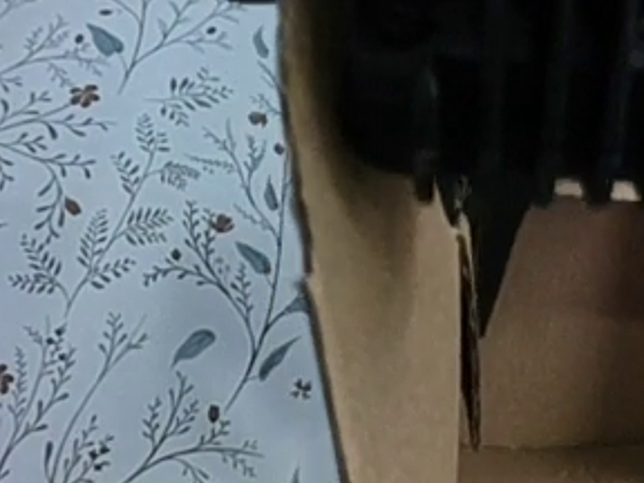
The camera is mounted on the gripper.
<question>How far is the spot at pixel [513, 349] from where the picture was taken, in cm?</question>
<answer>26.5 cm</answer>
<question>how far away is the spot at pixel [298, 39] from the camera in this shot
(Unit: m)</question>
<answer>0.062 m</answer>
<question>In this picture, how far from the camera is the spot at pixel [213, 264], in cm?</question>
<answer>38.7 cm</answer>
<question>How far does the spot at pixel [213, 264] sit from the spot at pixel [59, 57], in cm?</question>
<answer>17.0 cm</answer>
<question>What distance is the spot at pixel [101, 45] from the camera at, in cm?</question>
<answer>45.2 cm</answer>
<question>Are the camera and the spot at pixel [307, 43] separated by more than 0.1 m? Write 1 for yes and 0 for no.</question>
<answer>0</answer>
